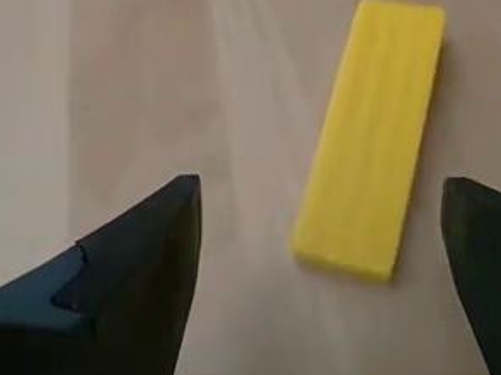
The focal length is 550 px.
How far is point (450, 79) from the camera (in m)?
0.152
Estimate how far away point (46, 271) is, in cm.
6.8
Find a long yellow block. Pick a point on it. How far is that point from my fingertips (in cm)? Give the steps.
Where the fingertips would meet: pixel (326, 210), depth ≈ 11.0 cm
Long yellow block: pixel (374, 133), depth ≈ 13.5 cm
Forward = object depth − fingertip depth = 13.5 − 11.0 = 2.5 cm
Right of the fingertips ≈ 1.4 cm
Down from the fingertips ≈ -1.4 cm
Total distance = √(forward² + right² + down²) = √(2.5² + 1.4² + (-1.4)²) = 3.2 cm
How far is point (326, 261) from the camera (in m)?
0.127
